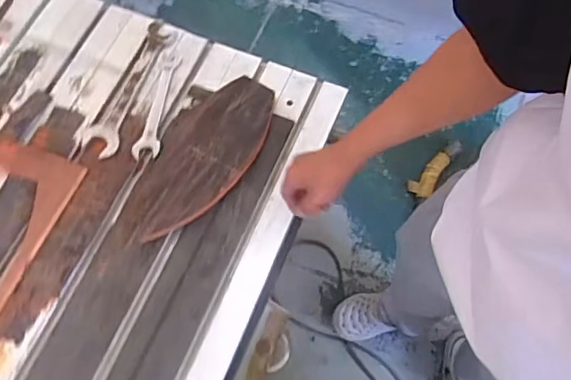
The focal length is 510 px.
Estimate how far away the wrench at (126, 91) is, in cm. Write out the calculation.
Opposite edges: (161, 21), (81, 146)
Real size parallel to the image plane ≈ 24.0 cm
Size in pixels = √((161 − 81)² + (146 − 21)²) = 148 px
Distance = focal length × real size / size in pixels = 510 × 24.0 / 148 = 82.7 cm
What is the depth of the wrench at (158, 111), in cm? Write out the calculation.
Opposite edges: (176, 55), (139, 159)
Real size parallel to the image plane ≈ 17.7 cm
Size in pixels = √((176 − 139)² + (159 − 55)²) = 110 px
Distance = focal length × real size / size in pixels = 510 × 17.7 / 110 = 82.1 cm
